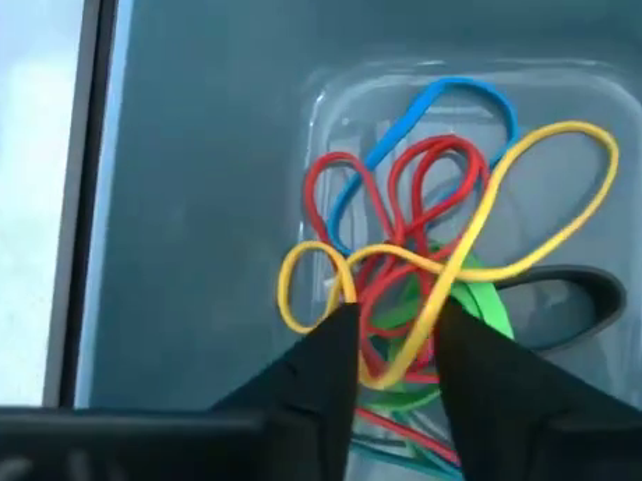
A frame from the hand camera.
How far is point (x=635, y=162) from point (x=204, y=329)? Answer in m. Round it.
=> about 0.13 meters
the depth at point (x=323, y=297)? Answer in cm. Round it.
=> about 15 centimeters
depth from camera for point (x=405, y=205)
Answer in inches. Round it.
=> about 6 inches
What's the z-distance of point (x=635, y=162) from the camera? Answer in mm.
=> about 131 millimeters
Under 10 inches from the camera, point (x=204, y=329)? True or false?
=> true
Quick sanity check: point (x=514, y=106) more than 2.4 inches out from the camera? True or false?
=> true
